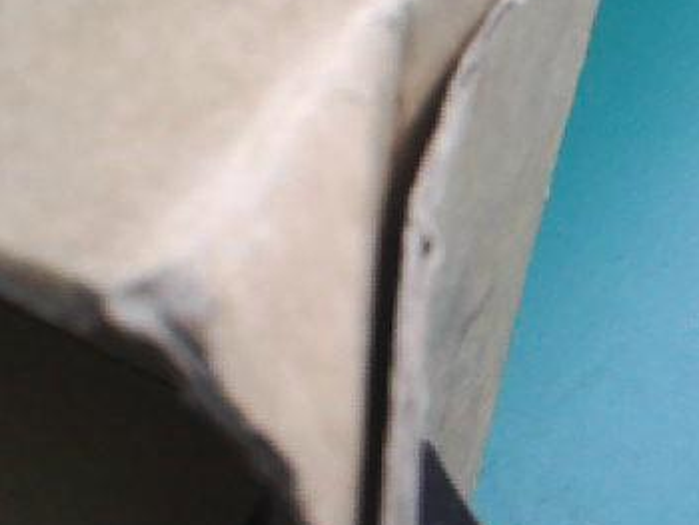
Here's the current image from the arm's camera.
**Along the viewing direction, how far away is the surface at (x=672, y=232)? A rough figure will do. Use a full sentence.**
The distance from the camera to the surface at (x=672, y=232) is 34 centimetres.

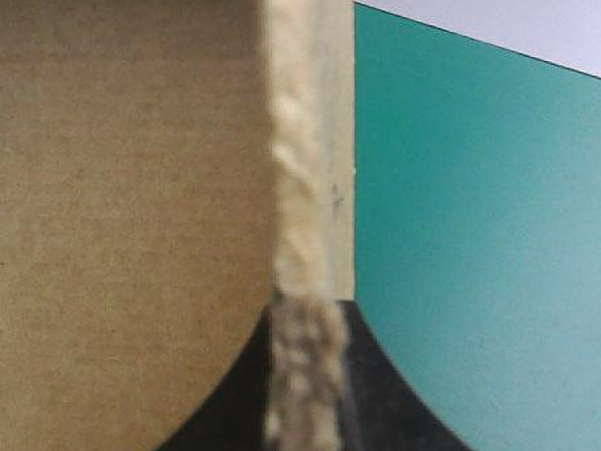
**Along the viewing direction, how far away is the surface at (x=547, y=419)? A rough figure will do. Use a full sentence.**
The distance from the camera to the surface at (x=547, y=419) is 41 centimetres.

